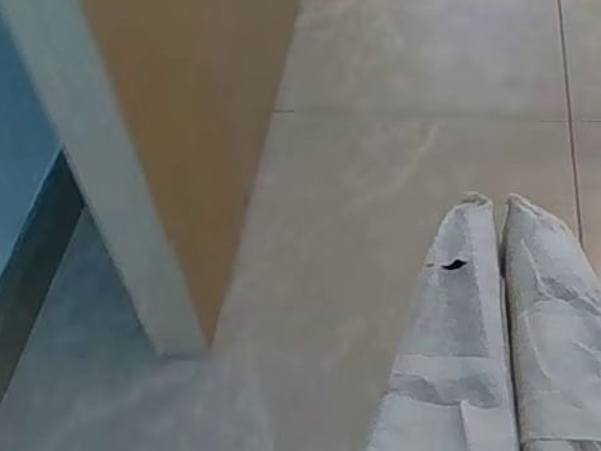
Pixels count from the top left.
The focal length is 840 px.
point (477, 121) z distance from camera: 110 cm.
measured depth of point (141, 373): 88 cm.
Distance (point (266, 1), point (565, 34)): 45 cm.
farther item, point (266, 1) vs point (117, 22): Point (266, 1).
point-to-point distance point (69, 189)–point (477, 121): 52 cm.
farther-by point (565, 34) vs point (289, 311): 29 cm.
